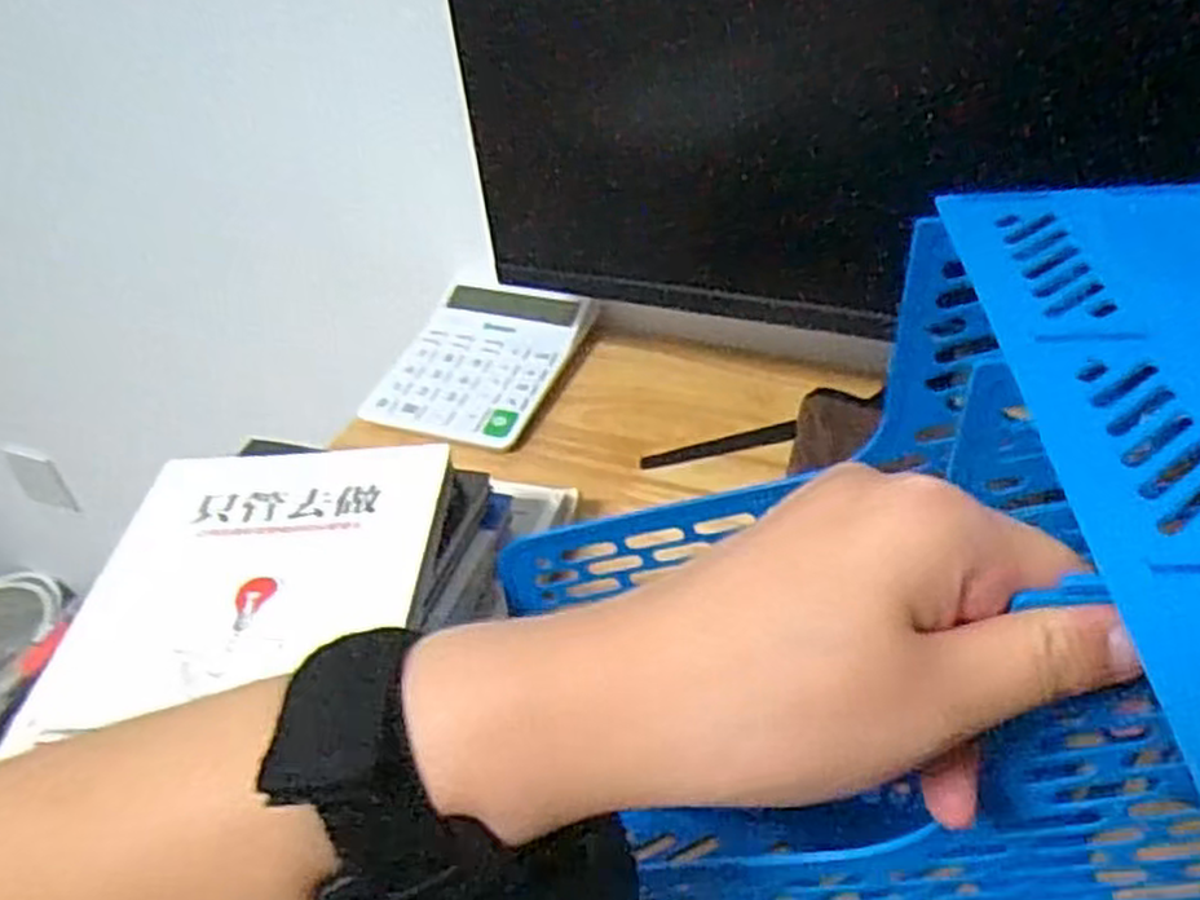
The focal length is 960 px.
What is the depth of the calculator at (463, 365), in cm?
67.5
